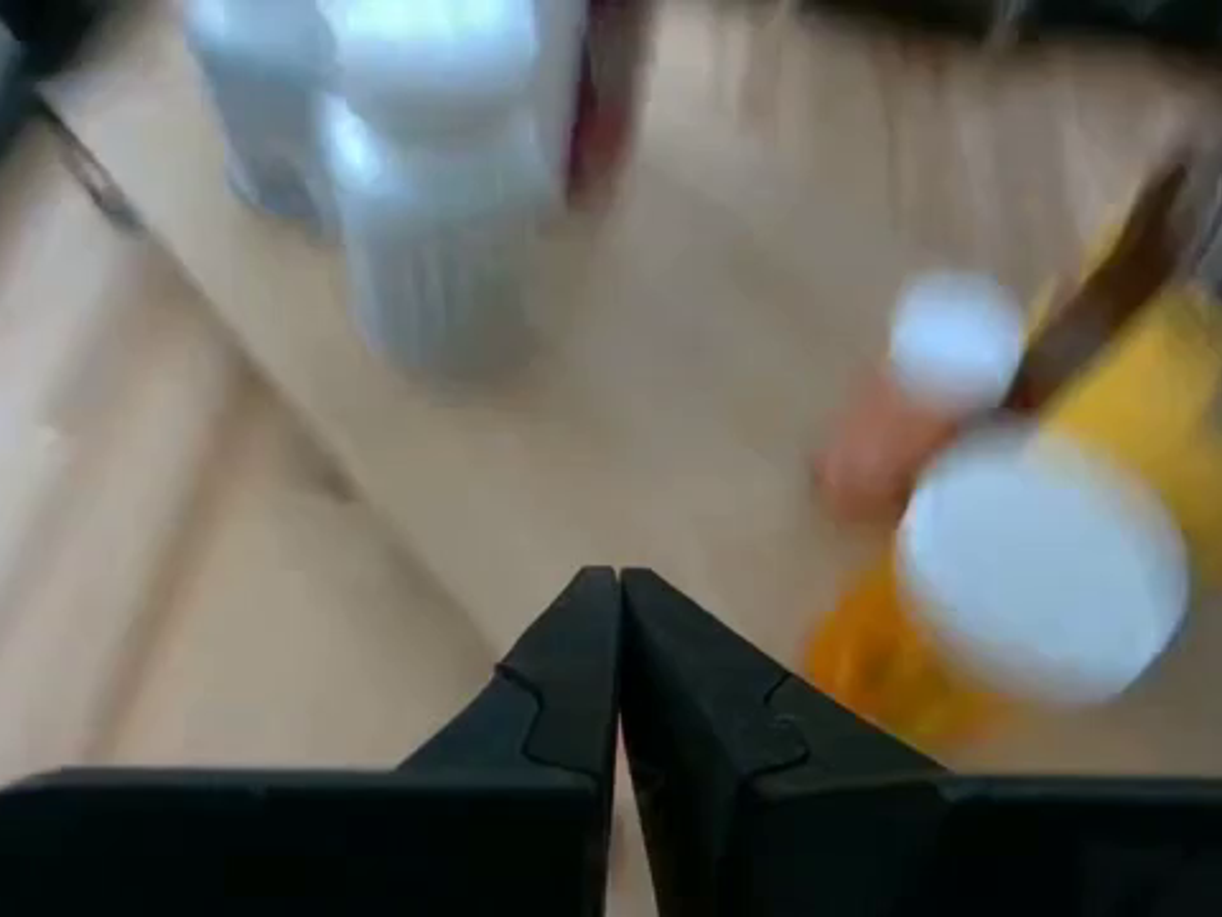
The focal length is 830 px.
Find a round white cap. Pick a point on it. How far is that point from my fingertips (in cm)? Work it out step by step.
Where the fingertips would meet: at (632, 608), depth ≈ 11.0 cm
Round white cap: at (434, 54), depth ≈ 17.8 cm
Ahead = object depth − fingertip depth = 17.8 − 11.0 = 6.8 cm
Right of the fingertips ≈ -3.6 cm
Down from the fingertips ≈ -10.8 cm
Distance = √(ahead² + right² + down²) = √(6.8² + (-3.6)² + (-10.8)²) = 13.3 cm
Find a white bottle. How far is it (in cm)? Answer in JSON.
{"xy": [434, 154], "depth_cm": 19.2}
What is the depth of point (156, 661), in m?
0.244
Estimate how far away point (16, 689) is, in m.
0.237
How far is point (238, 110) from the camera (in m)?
0.234
